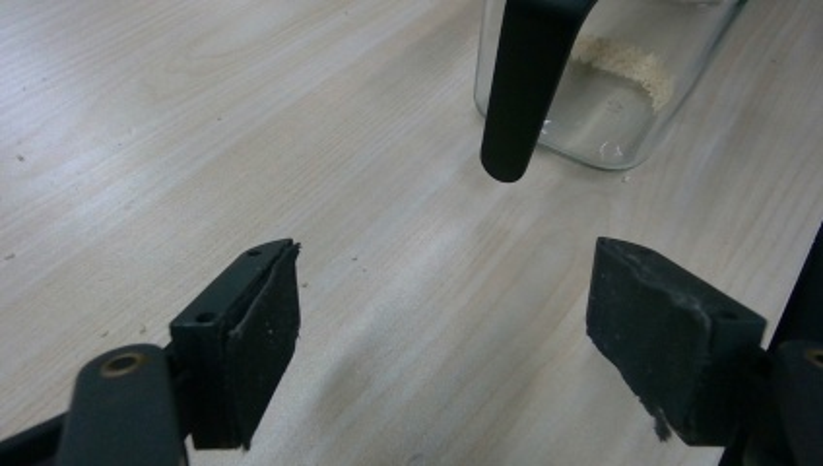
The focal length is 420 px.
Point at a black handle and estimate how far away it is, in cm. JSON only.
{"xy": [540, 24], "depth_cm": 9.9}
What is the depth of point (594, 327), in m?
0.10
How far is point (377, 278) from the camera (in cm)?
13.9
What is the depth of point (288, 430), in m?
0.12
